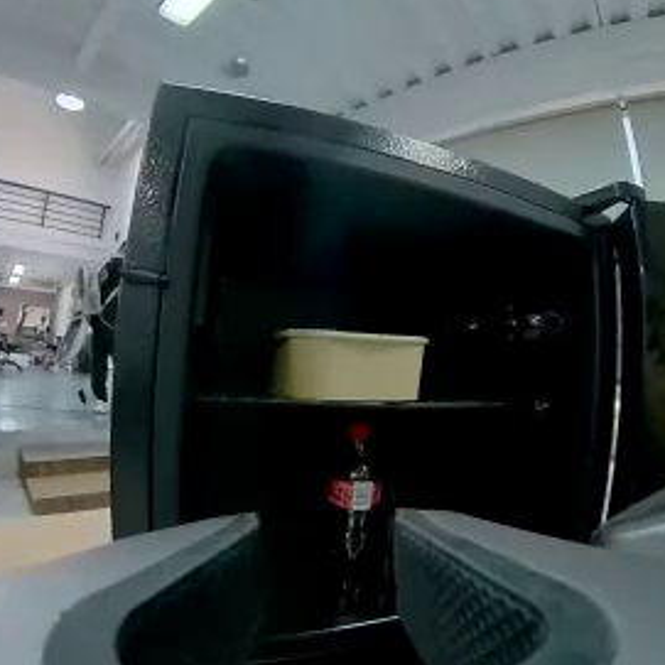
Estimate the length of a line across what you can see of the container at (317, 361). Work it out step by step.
Actual size ≈ 5.0 cm
Edge pixels: (347, 398), (350, 332)
Size in the image = sqrt((350 - 347)^2 + (398 - 332)^2) = 66 px
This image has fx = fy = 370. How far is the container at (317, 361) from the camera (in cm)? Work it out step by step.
Distance = focal length * actual size / size in the image = 370 * 5.0 / 66 = 28.0 cm
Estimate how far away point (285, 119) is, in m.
0.189
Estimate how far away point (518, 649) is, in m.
0.055
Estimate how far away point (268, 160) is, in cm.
19.3
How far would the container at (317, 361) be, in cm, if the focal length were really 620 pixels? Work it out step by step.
Distance = focal length * actual size / size in the image = 620 * 5.0 / 66 = 47.0 cm
